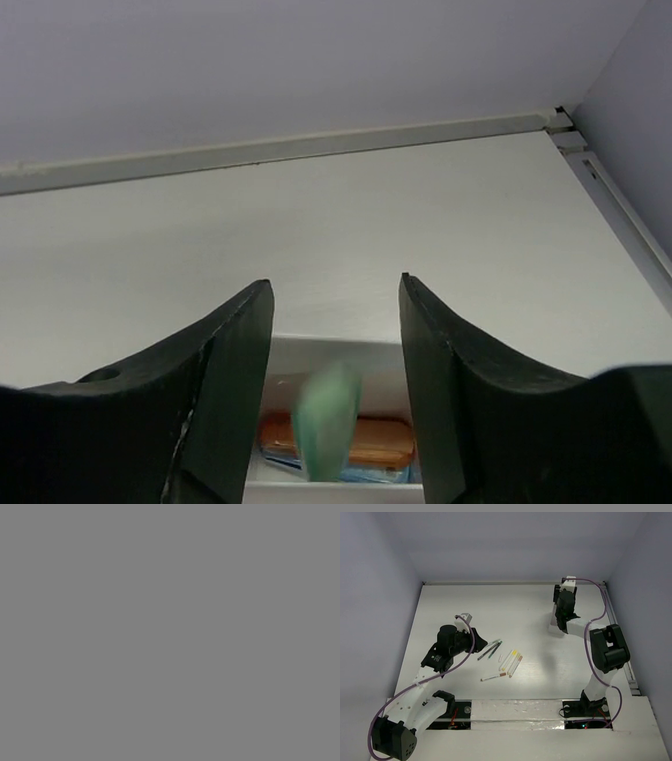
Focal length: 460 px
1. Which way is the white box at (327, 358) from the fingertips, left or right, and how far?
4 millimeters to the left.
